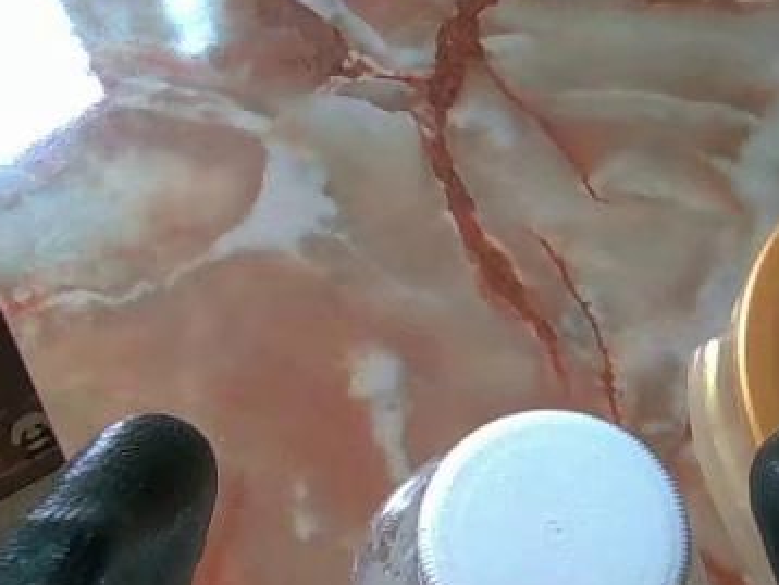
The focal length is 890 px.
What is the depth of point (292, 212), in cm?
27.2
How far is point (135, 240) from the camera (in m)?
0.269
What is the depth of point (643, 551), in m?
0.095
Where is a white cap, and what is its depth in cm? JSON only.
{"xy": [553, 546], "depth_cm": 9.5}
